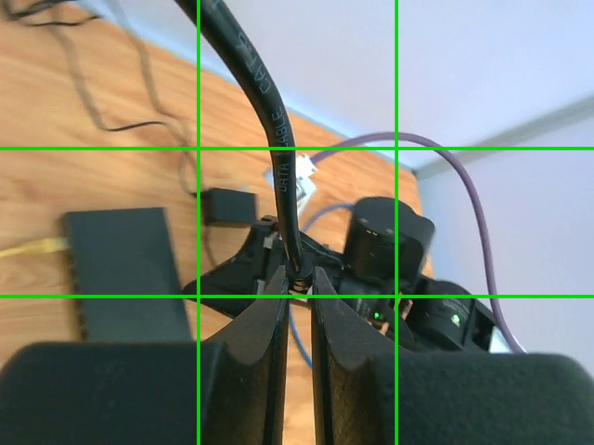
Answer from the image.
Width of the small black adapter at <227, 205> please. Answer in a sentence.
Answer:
Width-wise, the small black adapter at <227, 205> comes in at 4.8 centimeters.
